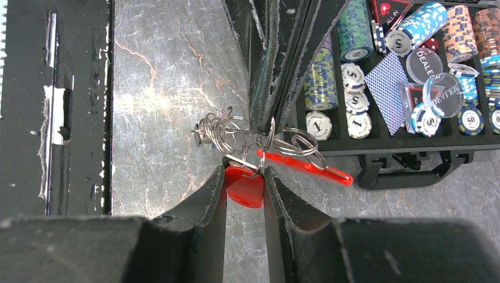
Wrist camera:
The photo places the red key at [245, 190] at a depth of 137 mm.
